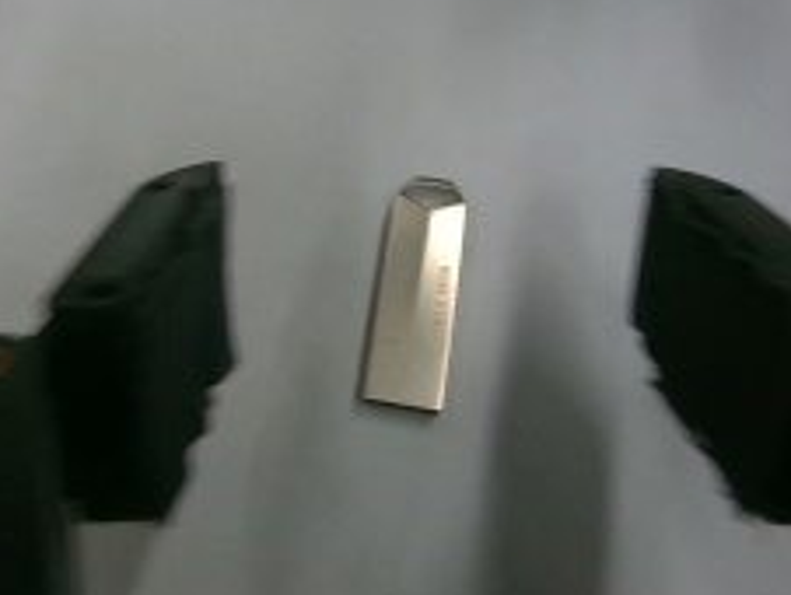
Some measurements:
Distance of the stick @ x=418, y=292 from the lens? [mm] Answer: 124 millimetres
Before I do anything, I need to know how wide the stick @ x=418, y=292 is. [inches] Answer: 0.5 inches
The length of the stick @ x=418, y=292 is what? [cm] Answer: 3.9 centimetres
